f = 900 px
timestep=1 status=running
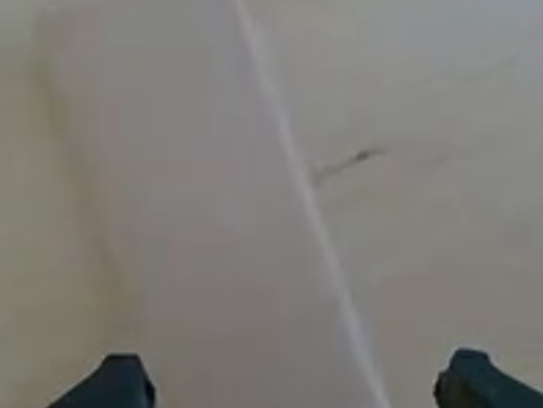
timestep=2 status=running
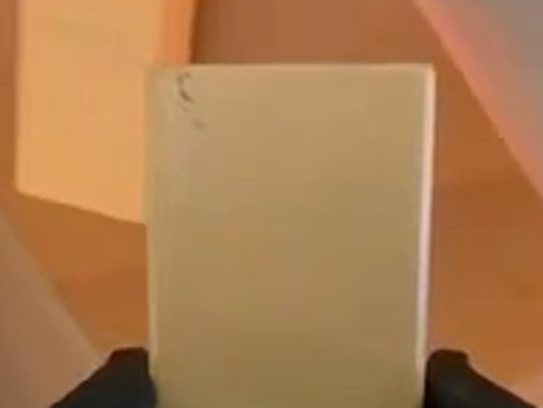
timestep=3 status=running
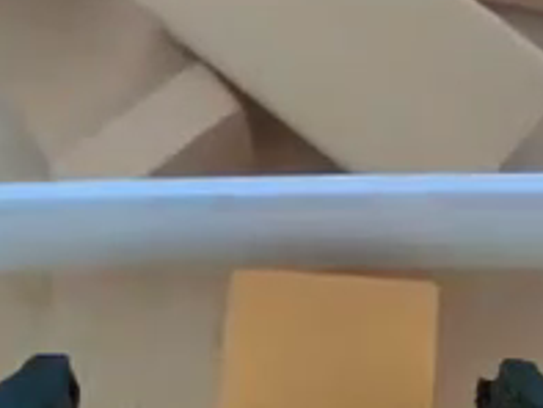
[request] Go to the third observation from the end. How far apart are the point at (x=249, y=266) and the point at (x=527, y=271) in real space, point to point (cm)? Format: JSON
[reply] {"answer_cm": 4.6}
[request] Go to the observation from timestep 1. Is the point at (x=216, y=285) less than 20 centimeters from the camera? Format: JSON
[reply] {"answer": true}
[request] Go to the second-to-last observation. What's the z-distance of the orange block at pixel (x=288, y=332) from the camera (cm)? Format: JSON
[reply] {"answer_cm": 9.2}
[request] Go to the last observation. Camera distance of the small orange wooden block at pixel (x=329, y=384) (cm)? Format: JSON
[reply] {"answer_cm": 12.4}
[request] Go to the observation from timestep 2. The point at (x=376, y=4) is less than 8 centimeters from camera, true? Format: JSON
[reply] {"answer": false}
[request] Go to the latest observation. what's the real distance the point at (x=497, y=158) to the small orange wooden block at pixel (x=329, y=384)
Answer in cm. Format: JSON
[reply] {"answer_cm": 3.9}
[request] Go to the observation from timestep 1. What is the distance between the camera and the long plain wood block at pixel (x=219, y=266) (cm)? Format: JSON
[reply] {"answer_cm": 14.0}
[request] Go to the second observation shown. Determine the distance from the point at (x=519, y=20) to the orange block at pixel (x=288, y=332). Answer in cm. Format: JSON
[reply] {"answer_cm": 8.8}
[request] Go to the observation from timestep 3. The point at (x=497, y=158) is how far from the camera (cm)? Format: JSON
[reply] {"answer_cm": 12.6}
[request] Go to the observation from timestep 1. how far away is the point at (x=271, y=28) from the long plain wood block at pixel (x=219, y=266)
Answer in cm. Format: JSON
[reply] {"answer_cm": 4.0}
